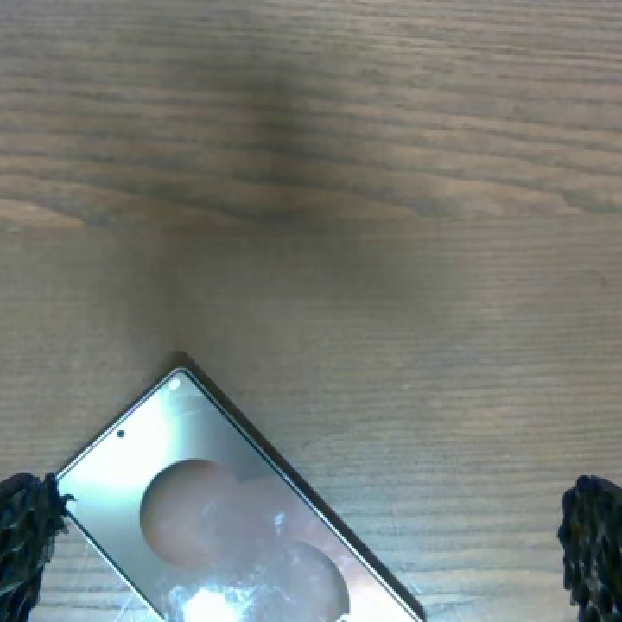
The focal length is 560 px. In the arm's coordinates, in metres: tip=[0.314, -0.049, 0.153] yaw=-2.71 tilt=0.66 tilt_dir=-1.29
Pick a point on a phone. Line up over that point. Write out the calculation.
Phone: pixel (197, 512)
Going straight down, the gripper lands at: (266, 457)
Offset right in the image ≈ -0.030 m
Offset up in the image ≈ -0.024 m
Image right, in the arm's axes = (cos(yaw), sin(yaw)) = (cos(-2.71), sin(-2.71)) = (-0.908, -0.418)
Image up, in the arm's axes = (-sin(yaw), cos(yaw)) = (0.418, -0.908)
Move = offset right * image right + offset up * image up = -0.030 * (-0.908, -0.418) + (-0.024) * (0.418, -0.908) = (0.017, 0.034) m
New position = tip + move = (0.314, -0.049) + (0.017, 0.034) = (0.331, -0.015) m
Distance to move = sqrt(0.017^2 + 0.034^2) = 0.038 m
Lined up already (within 0.02 m)? 0.038 >= 0.02, so no
